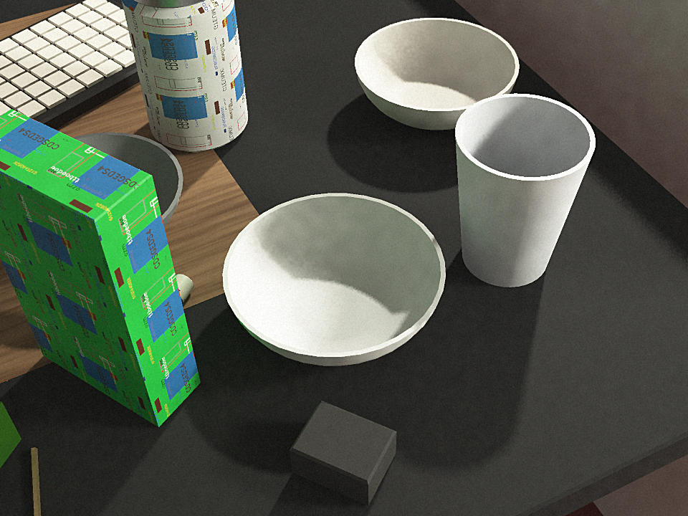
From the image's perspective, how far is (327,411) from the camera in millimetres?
483

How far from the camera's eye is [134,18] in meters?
0.601

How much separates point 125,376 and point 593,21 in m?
0.560

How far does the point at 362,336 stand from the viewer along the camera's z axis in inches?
21.50

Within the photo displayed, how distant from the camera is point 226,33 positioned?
0.619m

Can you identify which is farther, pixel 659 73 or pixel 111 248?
pixel 659 73

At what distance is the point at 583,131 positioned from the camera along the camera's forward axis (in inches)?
20.89

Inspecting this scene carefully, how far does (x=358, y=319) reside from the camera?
0.556 m

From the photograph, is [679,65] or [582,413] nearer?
[582,413]

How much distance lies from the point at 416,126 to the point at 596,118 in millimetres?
272

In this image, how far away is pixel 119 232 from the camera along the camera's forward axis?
1.328 feet

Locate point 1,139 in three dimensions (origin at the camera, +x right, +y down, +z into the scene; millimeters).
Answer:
(-168, -58, 428)

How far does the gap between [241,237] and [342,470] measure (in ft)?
0.560

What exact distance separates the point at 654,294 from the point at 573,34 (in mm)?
366

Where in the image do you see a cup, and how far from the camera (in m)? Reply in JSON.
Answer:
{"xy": [516, 206], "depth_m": 0.513}

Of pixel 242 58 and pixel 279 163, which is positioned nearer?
pixel 279 163

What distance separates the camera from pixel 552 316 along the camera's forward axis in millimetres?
560

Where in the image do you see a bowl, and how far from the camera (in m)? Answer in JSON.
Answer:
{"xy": [334, 278], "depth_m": 0.581}

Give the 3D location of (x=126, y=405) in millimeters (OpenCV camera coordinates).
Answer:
(-128, 87, 515)
